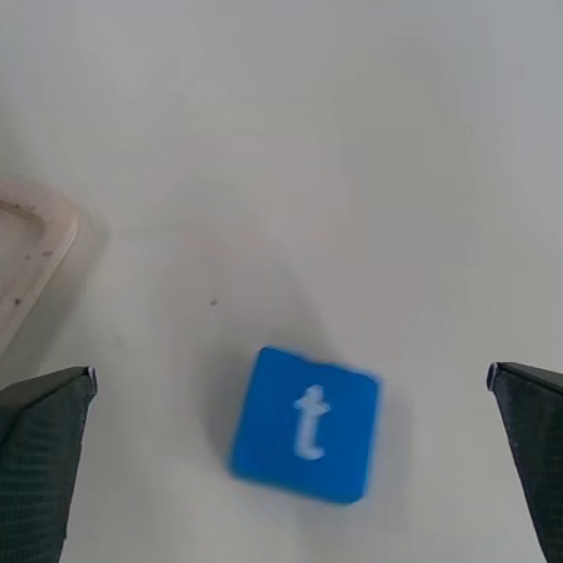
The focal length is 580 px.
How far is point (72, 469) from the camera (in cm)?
9.3
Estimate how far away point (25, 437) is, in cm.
7.3
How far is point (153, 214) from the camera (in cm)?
16.0
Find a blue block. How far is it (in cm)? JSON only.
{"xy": [308, 412], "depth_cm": 13.1}
